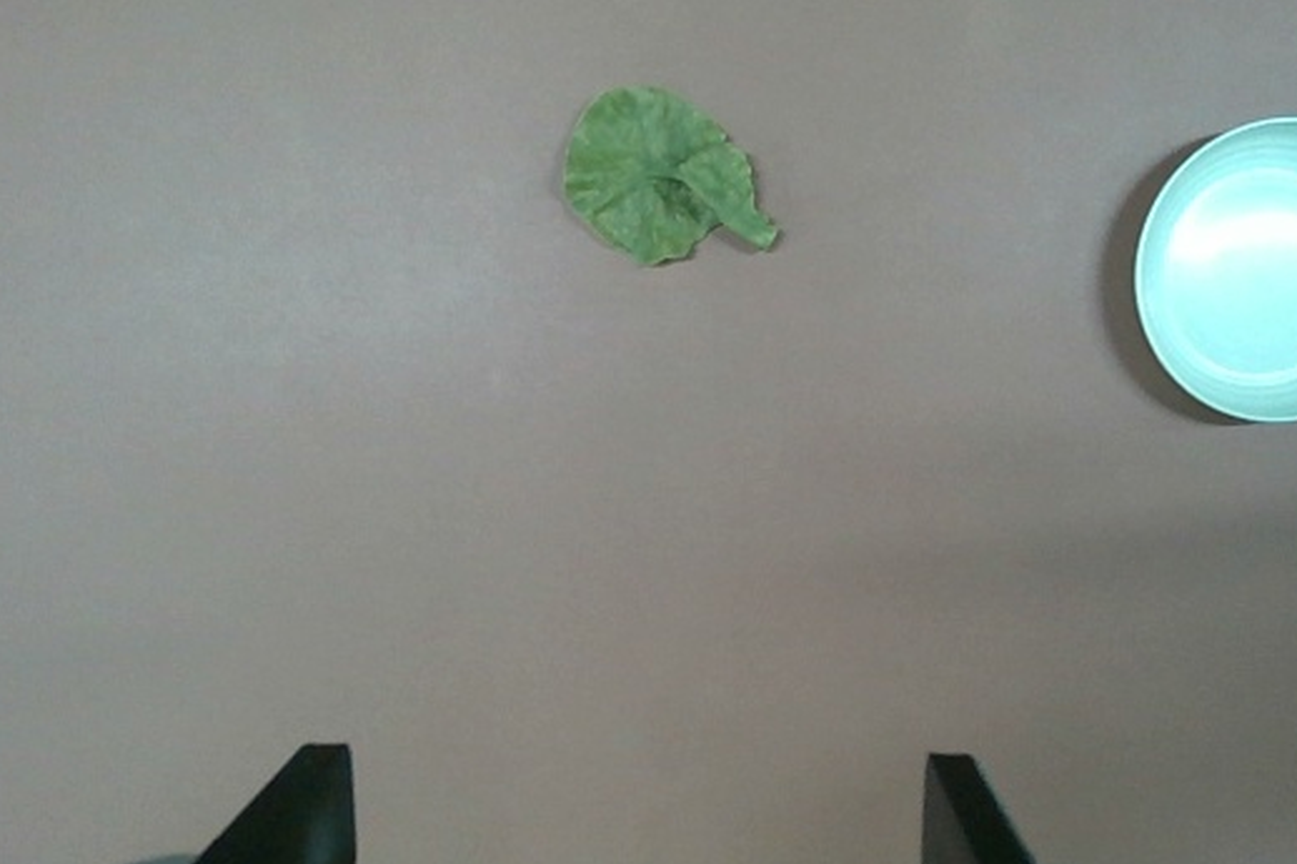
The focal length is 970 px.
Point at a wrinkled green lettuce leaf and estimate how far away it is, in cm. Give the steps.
Position in the image: (657, 179)
Opposite edges: (610, 245), (722, 133)
Size in pixels = √((722 - 610)² + (245 - 133)²) = 158 px
True size ≈ 10.3 cm
Depth = focal length · true size / size in pixels = 970 · 10.3 / 158 = 63.2 cm
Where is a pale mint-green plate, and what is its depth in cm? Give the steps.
Position in the image: (1285, 246)
Opposite edges: (1284, 118), (1284, 419)
Size in pixels = 419 - 118 = 301 px
True size ≈ 19.8 cm
Depth = focal length · true size / size in pixels = 970 · 19.8 / 301 = 63.8 cm
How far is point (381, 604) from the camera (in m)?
0.673
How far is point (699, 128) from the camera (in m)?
0.635
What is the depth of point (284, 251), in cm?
64.8
